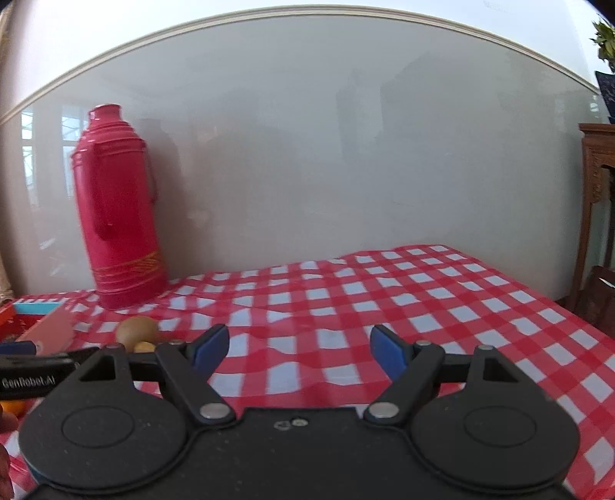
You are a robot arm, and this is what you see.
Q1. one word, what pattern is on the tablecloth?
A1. checkered

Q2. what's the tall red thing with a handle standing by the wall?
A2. a thermos flask

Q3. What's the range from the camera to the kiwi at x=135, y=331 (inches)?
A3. Around 11.5 inches.

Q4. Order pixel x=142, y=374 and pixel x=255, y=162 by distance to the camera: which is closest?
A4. Pixel x=142, y=374.

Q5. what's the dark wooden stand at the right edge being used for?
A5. holding a potted plant

